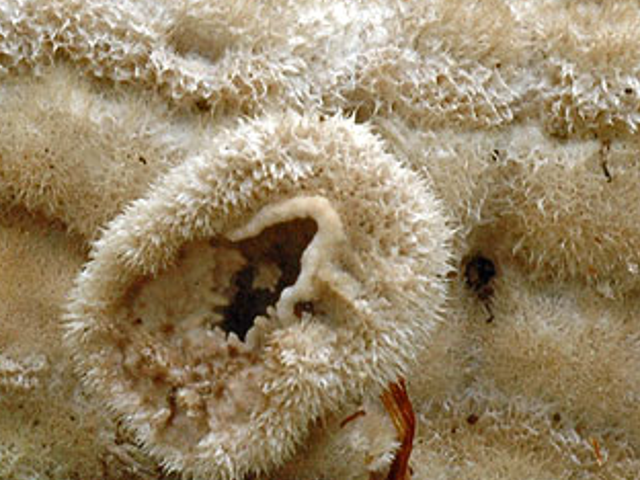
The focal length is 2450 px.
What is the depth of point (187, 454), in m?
0.105
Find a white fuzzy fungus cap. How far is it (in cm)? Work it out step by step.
Position in the image: (257, 296)
Edges: (113, 411), (413, 173)
Size in the image = √((413 − 113)² + (411 − 173)²) = 383 px
Actual size ≈ 1.6 cm
Depth = focal length × actual size ÷ size in the image = 2450 × 1.6 ÷ 383 = 10.2 cm
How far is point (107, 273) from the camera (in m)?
0.105
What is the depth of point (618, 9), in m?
0.112
